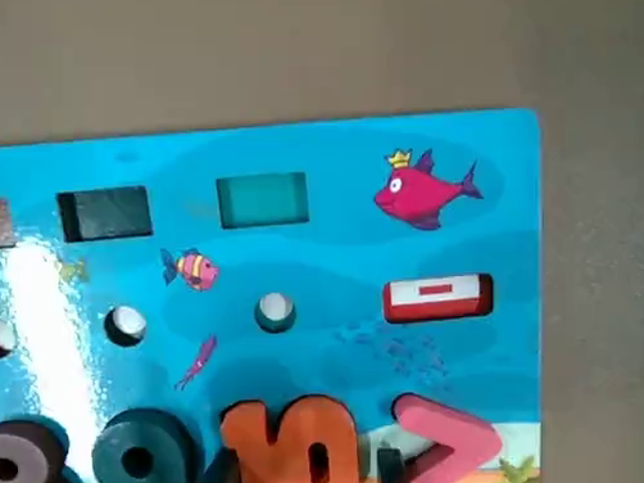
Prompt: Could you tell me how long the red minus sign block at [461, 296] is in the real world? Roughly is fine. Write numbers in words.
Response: Three centimetres.

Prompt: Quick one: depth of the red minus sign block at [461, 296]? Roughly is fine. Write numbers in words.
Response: Sixteen centimetres.

